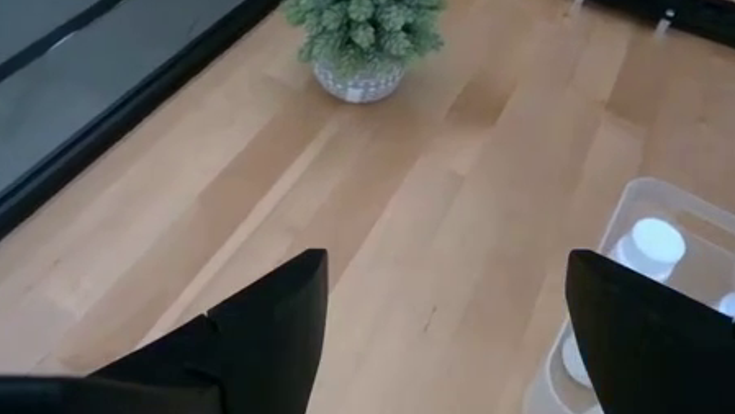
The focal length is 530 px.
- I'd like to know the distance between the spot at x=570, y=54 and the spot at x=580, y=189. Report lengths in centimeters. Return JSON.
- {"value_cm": 21.1}
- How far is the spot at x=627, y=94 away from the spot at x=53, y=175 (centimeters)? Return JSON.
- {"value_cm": 58.2}
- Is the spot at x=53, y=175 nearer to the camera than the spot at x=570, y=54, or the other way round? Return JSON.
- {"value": "spot at x=53, y=175"}
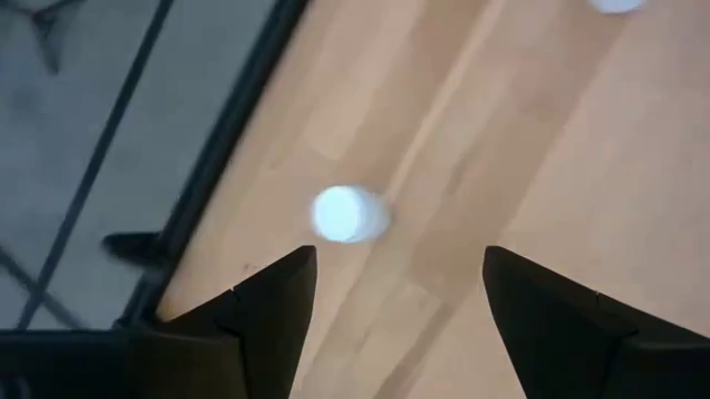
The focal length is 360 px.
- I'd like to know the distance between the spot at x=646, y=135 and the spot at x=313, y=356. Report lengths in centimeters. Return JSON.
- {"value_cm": 31.0}
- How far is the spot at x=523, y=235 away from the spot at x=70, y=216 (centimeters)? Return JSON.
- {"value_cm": 183.7}
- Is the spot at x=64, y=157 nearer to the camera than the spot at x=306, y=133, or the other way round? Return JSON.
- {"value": "spot at x=306, y=133"}
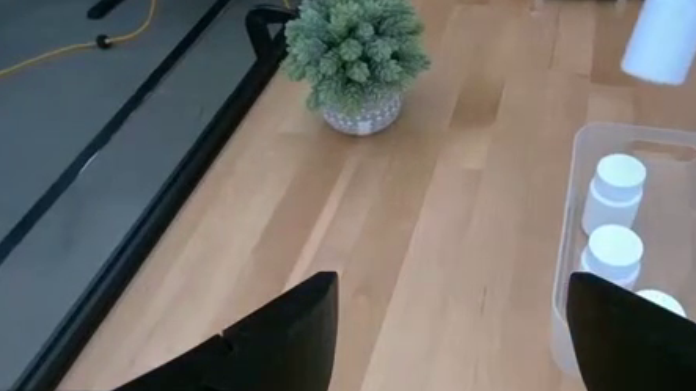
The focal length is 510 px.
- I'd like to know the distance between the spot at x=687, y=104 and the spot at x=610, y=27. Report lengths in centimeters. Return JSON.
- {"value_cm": 17.1}
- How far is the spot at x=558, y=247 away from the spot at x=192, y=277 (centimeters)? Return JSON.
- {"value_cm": 33.8}
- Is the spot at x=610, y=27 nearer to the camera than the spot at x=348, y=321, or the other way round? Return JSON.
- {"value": "spot at x=348, y=321"}
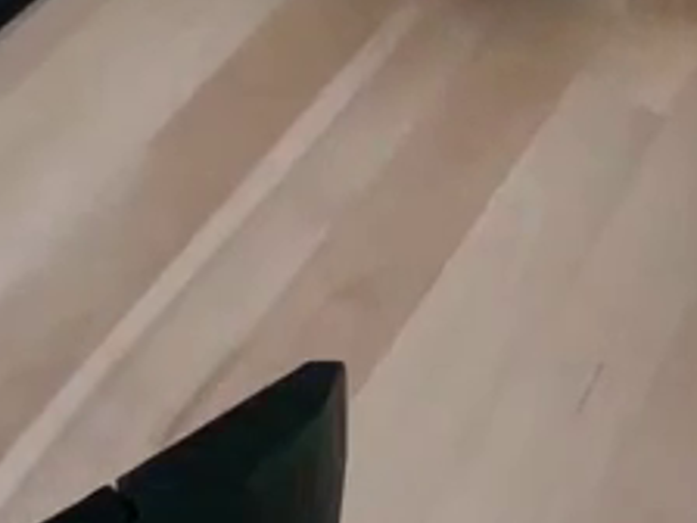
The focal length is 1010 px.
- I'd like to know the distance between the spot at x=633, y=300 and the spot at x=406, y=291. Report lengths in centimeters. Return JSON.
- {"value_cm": 9.5}
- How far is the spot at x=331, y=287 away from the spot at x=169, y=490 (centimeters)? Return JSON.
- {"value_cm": 34.2}
